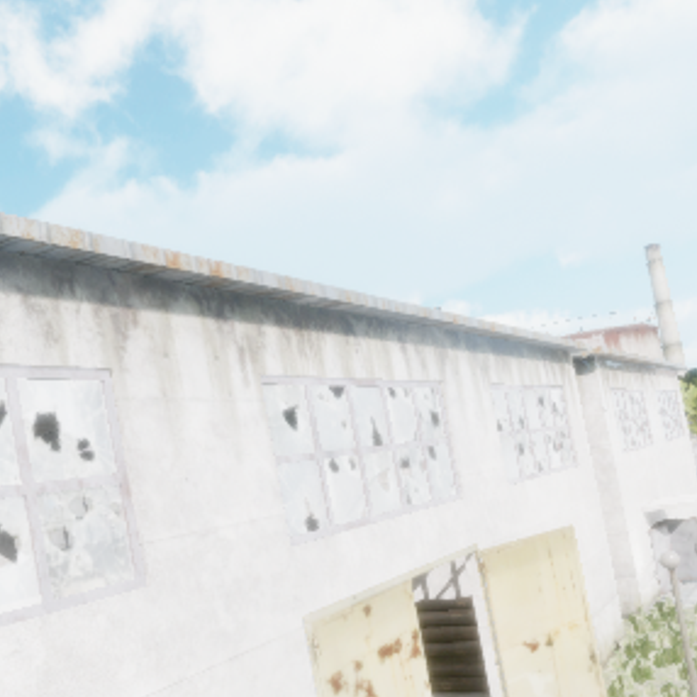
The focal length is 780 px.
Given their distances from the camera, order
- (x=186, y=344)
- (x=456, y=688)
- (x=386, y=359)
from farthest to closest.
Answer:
1. (x=456, y=688)
2. (x=386, y=359)
3. (x=186, y=344)

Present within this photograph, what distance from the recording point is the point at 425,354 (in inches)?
546

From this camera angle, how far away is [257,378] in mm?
9294

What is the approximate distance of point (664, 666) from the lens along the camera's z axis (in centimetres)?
1829

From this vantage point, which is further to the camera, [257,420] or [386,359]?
[386,359]

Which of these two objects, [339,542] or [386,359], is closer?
[339,542]

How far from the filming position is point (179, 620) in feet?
23.3

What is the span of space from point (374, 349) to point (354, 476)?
543 inches

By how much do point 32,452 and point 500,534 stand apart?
15.0m

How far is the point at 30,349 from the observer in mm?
6460

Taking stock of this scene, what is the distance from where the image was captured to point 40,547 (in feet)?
19.8

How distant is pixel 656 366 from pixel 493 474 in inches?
844

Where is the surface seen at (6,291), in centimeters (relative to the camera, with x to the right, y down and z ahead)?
(-290, -47, 641)

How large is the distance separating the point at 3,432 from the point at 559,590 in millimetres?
14086

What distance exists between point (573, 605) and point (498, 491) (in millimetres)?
2569

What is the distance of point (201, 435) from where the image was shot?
8120 mm

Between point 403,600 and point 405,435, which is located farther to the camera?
point 405,435

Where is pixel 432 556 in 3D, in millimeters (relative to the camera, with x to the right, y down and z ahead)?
(1295, 3337, 12247)

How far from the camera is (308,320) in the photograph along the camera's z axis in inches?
421

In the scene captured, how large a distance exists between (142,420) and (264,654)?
115 inches

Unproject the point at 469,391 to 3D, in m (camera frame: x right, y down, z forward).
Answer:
(2.20, 0.91, 15.29)

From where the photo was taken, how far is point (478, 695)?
17714 millimetres

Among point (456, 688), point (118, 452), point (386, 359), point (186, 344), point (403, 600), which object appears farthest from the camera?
point (456, 688)
